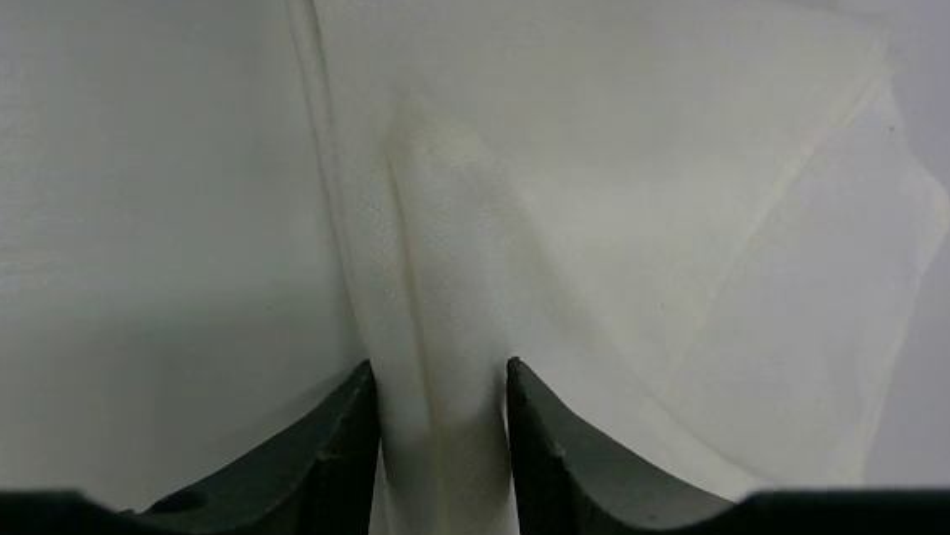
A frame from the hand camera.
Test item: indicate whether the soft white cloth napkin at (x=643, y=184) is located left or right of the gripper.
Looks like right.

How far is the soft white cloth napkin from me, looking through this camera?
Somewhere near 7.9 inches.

